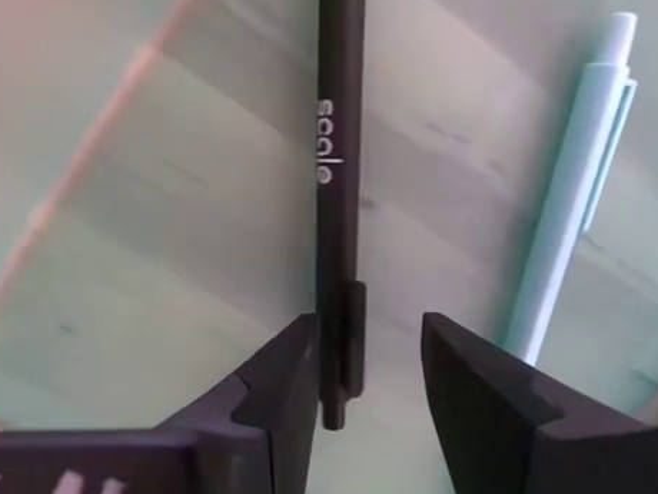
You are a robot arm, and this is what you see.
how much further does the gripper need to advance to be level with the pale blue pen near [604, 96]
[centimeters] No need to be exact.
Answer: 2 cm.
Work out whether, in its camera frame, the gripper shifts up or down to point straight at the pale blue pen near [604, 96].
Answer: Up.
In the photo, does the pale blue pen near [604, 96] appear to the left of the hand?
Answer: No.
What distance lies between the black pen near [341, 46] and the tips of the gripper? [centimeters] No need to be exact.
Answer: 6 cm.
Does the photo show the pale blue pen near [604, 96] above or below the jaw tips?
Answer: Above.
